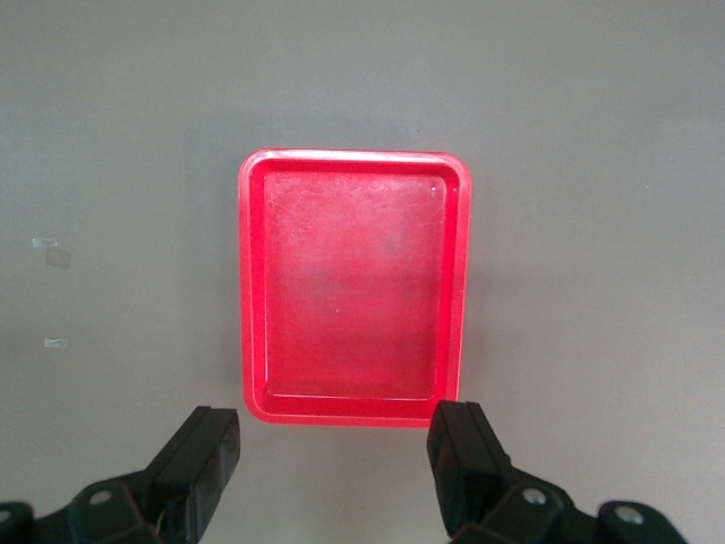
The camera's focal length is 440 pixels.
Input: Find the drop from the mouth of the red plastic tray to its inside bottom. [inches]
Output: About 1.0 inches
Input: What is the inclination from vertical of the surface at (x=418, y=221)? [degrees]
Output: About 90°
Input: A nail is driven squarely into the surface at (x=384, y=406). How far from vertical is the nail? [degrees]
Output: About 61°
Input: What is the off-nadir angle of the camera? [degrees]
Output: About 10°
